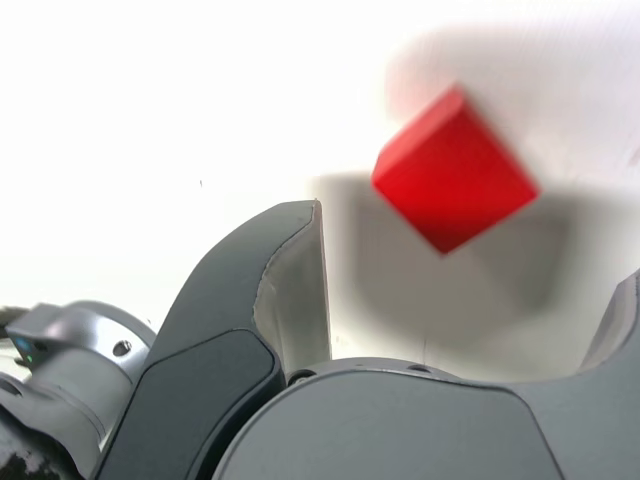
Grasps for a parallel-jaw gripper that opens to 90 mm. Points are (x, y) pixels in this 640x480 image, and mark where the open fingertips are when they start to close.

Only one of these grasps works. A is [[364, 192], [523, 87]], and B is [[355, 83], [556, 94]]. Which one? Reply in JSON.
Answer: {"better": "A", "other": "slips"}

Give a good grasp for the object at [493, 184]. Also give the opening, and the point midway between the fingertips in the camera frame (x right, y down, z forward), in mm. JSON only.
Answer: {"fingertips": [[361, 172], [546, 166]], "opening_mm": 71, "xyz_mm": [53, -29, 157]}

